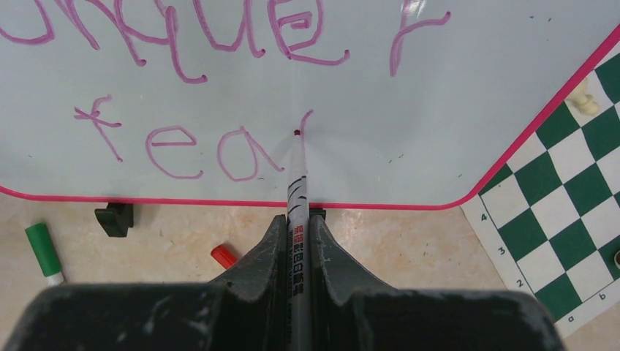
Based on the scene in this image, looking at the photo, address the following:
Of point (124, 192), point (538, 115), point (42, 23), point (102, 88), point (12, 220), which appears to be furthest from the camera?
point (12, 220)

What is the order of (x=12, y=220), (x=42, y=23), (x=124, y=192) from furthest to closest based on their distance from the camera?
(x=12, y=220) → (x=124, y=192) → (x=42, y=23)

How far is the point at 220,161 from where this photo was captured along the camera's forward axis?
0.201 meters

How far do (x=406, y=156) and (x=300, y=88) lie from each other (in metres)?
0.086

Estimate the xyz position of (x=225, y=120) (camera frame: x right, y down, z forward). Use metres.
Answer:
(-0.046, -0.031, 0.173)

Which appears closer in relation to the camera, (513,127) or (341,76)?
(341,76)

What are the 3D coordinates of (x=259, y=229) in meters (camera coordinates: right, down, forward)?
(-0.042, 0.044, 0.265)

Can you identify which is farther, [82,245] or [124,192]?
[82,245]

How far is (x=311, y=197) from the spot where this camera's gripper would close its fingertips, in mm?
89

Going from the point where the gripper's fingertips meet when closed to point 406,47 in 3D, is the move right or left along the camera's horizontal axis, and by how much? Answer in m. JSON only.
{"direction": "right", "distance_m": 0.047}

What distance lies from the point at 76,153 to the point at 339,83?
0.538ft

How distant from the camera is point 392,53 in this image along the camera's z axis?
14.2 cm

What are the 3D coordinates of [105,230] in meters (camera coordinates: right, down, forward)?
(-0.152, 0.039, 0.233)

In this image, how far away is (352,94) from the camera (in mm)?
161

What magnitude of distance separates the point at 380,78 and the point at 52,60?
15.1cm

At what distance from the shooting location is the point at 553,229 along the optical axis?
28.7 centimetres

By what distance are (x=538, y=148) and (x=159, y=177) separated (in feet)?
1.026

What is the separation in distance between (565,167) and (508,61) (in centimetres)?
20.0

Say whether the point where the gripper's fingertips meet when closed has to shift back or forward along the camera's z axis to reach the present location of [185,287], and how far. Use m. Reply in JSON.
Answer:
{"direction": "back", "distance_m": 0.115}

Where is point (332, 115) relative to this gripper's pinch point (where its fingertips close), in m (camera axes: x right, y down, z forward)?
(0.016, -0.055, 0.023)

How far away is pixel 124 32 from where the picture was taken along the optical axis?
131 mm

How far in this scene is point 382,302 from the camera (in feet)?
0.108

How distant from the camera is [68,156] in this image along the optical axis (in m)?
0.192

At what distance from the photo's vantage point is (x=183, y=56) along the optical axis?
0.464 ft

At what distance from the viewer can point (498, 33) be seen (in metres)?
0.134

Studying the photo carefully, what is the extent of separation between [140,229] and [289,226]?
0.628 ft
